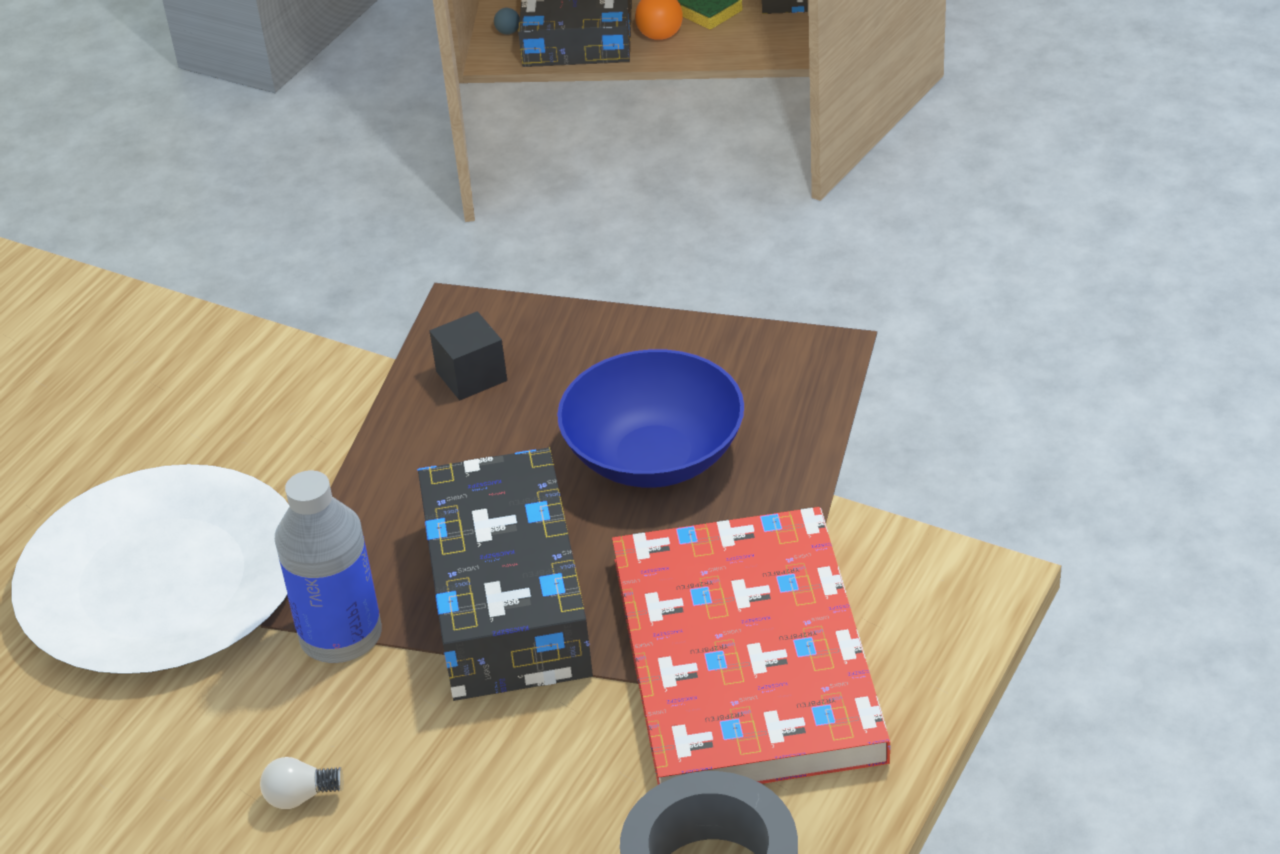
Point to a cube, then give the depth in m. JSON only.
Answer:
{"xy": [468, 355], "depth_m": 1.777}

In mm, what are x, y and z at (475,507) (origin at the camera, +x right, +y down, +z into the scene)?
(-120, 58, 1619)

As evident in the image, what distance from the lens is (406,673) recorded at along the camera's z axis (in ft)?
5.21

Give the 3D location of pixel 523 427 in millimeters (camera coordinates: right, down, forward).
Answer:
(-93, 0, 1772)

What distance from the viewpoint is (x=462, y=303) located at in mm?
1894

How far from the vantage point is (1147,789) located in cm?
224.6

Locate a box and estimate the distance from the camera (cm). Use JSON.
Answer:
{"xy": [504, 575], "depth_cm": 156.6}

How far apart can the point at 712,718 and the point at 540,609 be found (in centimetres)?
14.2

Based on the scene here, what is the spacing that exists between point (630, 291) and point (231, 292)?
20.92 inches

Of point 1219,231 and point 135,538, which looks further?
point 1219,231

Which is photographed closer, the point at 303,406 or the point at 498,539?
the point at 498,539

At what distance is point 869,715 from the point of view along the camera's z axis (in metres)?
1.50

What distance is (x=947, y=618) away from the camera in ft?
5.23

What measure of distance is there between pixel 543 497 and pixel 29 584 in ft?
1.28

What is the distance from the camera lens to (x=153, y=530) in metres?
1.71

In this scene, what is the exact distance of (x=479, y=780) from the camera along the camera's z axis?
151.1cm

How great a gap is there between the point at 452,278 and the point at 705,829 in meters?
1.58

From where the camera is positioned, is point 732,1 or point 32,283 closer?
point 32,283

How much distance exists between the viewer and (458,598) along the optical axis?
1.55 m
